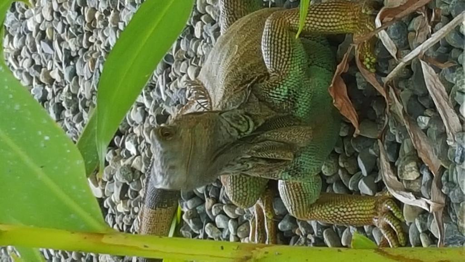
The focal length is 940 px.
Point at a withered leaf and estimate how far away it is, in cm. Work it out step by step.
Position in the image: (343, 93)
Endpoints: (345, 52), (353, 134)
Apparent size = sqrt((353 - 345)^2 + (134 - 52)^2) = 82 px
Real size: about 6.7 cm
Distance = focal length * real size / apparent size = 940 * 6.7 / 82 = 76.8 cm
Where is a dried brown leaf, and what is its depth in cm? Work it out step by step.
Position in the image: (428, 161)
Endpoints: (391, 88), (442, 244)
Apparent size = sqrt((442 - 391)^2 + (244 - 88)^2) = 164 px
Real size: about 12.7 cm
Distance = focal length * real size / apparent size = 940 * 12.7 / 164 = 72.8 cm
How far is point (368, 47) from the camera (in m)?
0.773
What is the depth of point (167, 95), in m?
1.048
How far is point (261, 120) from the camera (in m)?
0.730
